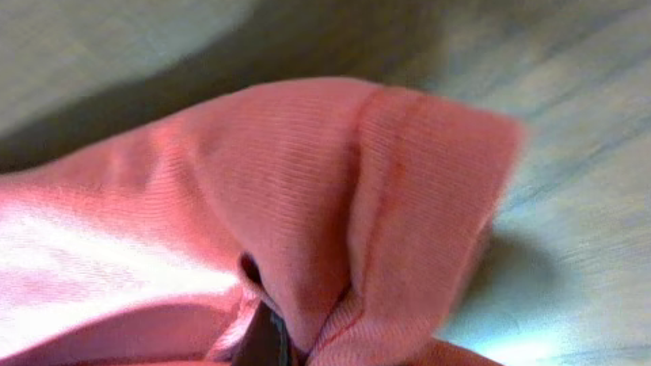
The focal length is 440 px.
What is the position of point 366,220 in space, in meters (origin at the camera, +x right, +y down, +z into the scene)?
(0.008, 0.007, 0.086)

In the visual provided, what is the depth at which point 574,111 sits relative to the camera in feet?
0.321

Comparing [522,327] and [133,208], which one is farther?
[522,327]

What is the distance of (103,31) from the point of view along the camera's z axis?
0.099 metres

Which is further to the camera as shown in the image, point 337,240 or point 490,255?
point 490,255

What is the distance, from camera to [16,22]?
0.329 ft

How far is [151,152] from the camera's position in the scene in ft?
0.333

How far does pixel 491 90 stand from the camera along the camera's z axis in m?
0.097

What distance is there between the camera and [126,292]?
0.123 m

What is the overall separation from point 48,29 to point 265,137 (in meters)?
0.061

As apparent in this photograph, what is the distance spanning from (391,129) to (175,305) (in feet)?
0.271

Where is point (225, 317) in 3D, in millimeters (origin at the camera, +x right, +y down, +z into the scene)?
(-28, 38, 124)

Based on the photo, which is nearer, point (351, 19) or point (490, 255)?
point (351, 19)

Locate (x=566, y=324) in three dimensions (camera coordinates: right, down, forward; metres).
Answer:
(0.067, 0.039, 0.125)

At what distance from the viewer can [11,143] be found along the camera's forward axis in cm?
11.6

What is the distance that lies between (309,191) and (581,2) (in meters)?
0.066

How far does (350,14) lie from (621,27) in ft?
0.181

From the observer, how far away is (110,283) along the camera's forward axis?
12.2 centimetres

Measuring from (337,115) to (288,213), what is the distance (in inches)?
0.84

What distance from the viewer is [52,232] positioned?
0.112 meters

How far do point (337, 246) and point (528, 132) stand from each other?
5.2 centimetres
